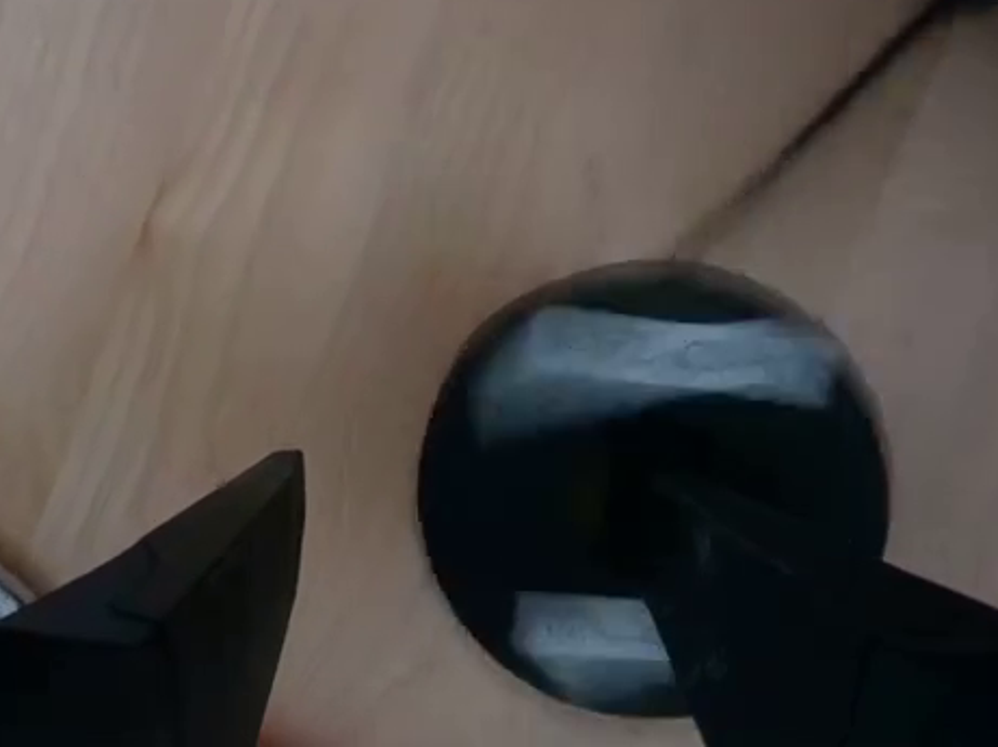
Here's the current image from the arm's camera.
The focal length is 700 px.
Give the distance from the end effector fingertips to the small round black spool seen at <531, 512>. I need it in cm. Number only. 1.3
